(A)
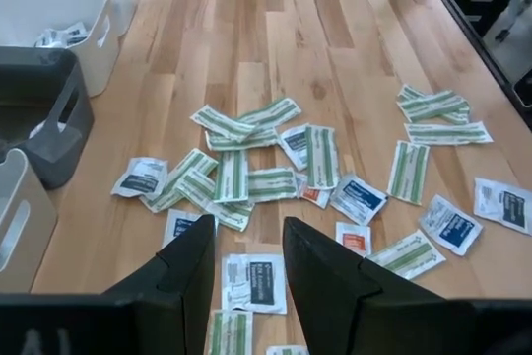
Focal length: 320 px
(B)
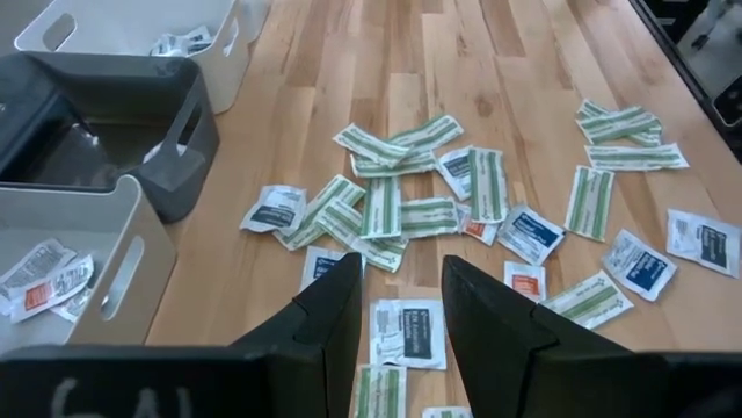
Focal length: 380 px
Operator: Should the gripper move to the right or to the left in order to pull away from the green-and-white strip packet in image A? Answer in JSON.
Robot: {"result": "left"}
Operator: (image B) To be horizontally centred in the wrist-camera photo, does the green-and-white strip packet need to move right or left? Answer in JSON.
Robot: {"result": "left"}
